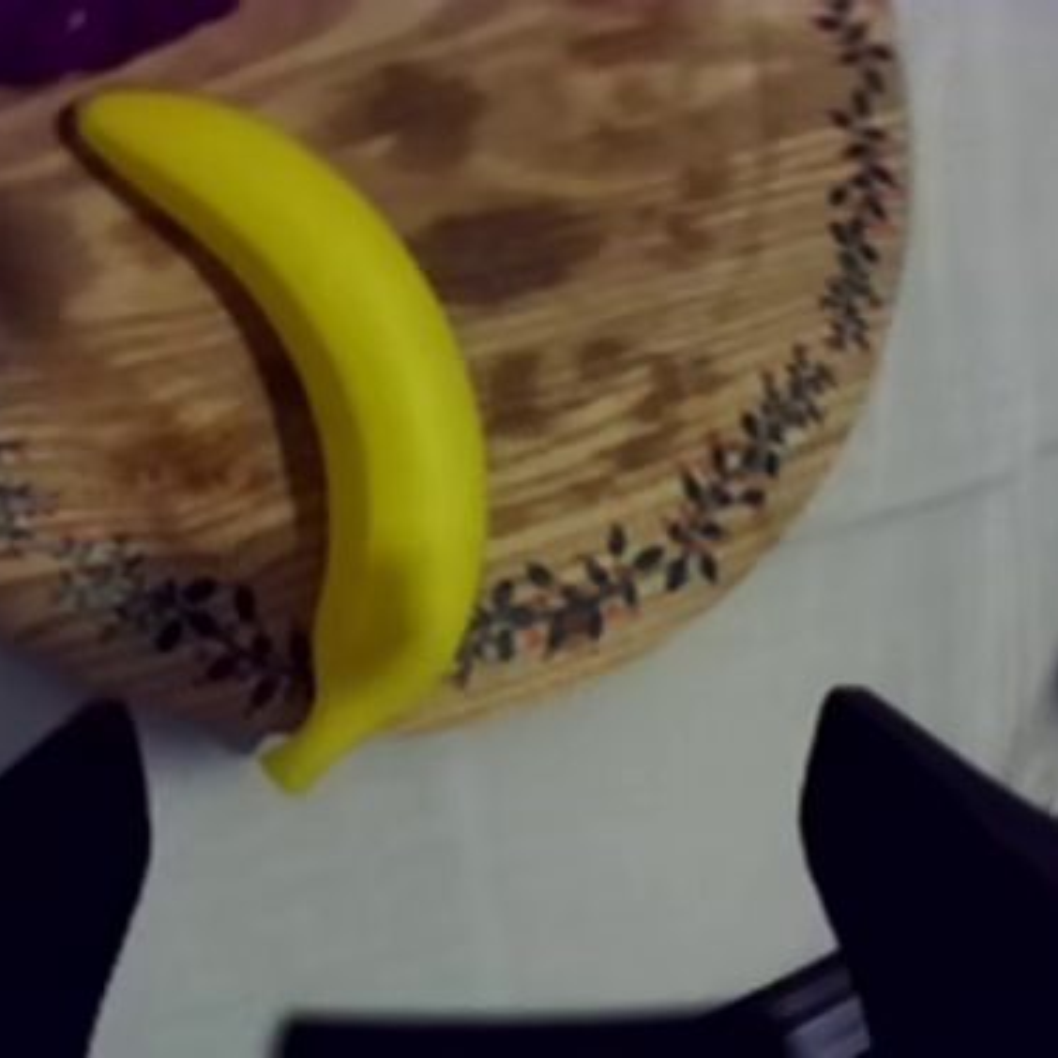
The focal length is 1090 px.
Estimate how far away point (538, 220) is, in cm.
27.5
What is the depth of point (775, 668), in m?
0.326
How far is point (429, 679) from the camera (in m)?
0.246
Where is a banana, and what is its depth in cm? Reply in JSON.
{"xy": [364, 423], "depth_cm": 22.8}
